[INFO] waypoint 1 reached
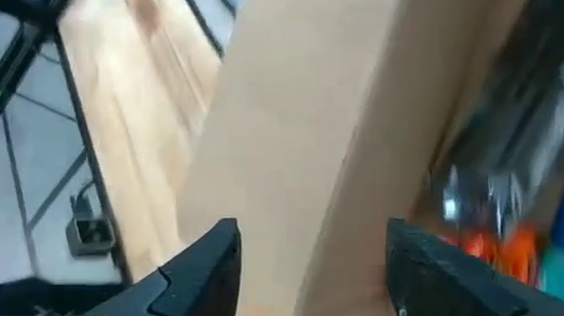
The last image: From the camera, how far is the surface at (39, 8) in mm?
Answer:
roughly 681 mm
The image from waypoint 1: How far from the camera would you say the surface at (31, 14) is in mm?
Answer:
roughly 679 mm
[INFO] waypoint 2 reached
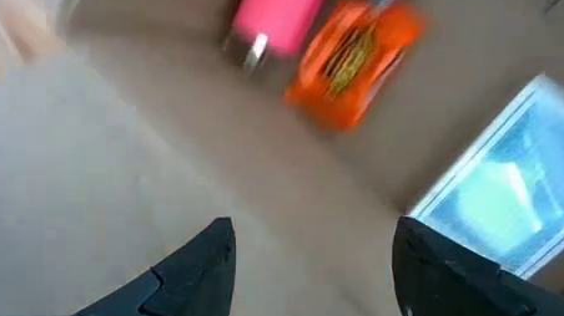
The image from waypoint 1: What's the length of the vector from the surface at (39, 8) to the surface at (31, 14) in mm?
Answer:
roughly 16 mm
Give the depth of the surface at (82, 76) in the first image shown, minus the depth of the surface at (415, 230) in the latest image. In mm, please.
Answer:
535 mm
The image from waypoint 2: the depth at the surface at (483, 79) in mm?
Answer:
roughly 212 mm
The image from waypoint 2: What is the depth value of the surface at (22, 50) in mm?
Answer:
roughly 285 mm
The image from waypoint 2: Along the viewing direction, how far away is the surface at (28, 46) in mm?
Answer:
roughly 283 mm
